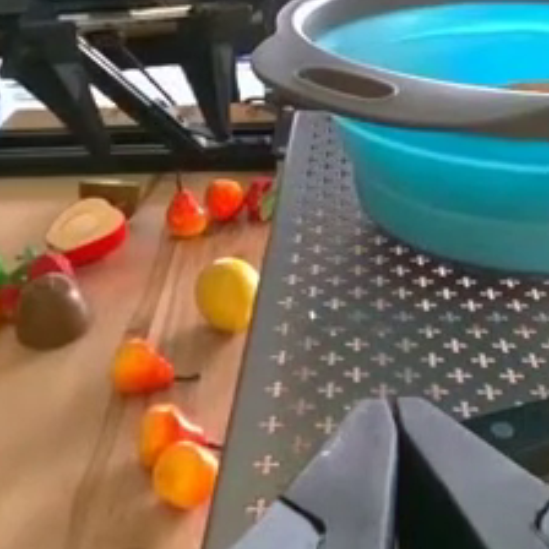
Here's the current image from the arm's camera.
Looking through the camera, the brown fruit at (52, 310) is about 0.495 m away.
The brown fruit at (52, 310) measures 0.045 m across.
